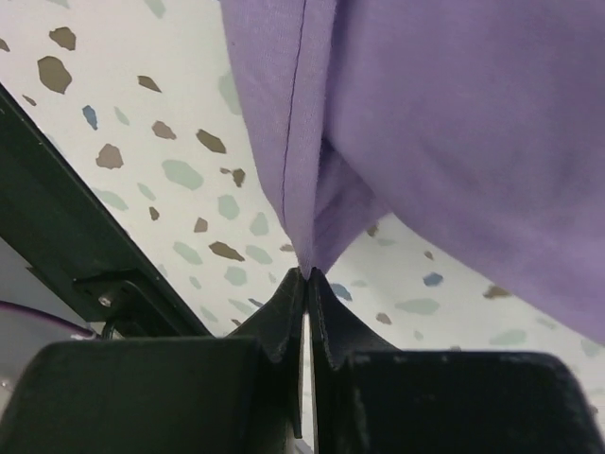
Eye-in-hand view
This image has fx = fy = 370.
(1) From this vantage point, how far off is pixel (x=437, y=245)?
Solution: I'd estimate 15 cm.
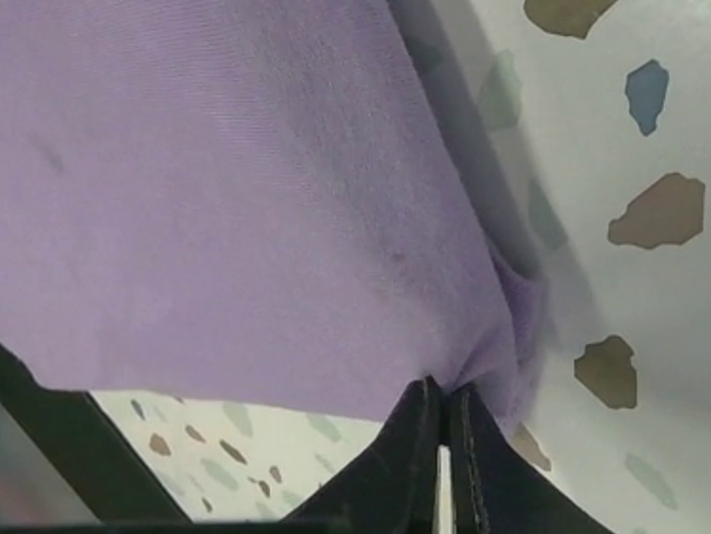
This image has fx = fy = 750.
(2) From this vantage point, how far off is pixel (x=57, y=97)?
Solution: I'd estimate 18 cm.
